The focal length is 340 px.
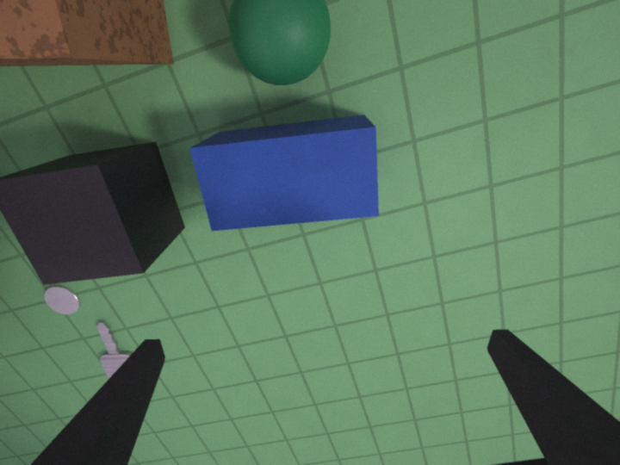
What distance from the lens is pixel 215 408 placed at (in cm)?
26.0

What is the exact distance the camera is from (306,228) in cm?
19.1

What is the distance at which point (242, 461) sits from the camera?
287 millimetres

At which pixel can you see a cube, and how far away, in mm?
(93, 213), 138 mm

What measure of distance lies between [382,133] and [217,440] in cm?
27.0

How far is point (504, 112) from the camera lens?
0.528 feet

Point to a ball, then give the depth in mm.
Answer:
[280, 38], 117 mm

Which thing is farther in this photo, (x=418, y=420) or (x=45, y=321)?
(x=418, y=420)

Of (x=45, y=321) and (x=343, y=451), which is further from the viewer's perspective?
(x=343, y=451)

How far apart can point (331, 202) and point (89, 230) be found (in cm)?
10.2

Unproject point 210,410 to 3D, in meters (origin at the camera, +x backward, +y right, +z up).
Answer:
(-0.261, -0.077, -0.138)

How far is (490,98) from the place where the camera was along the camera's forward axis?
159 millimetres

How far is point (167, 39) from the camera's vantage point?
15.1cm

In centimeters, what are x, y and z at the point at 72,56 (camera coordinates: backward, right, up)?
(-9.4, -6.6, 4.9)

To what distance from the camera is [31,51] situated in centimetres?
9.3

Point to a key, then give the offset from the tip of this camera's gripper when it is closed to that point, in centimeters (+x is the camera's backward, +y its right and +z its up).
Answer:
[113,350], offset (-12.1, -14.3, -4.4)

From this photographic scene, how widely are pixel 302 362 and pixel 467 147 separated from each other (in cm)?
17.1

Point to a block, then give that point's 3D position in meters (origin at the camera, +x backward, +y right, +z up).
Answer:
(289, 173), at (-0.135, -0.008, 0.024)

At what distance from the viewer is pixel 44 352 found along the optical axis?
0.794 ft

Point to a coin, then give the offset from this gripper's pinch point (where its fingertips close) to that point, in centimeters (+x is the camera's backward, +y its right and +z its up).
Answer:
[62,300], offset (-10.5, -16.6, -0.7)

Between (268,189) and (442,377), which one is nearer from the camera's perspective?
(268,189)

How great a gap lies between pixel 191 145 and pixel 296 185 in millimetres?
71
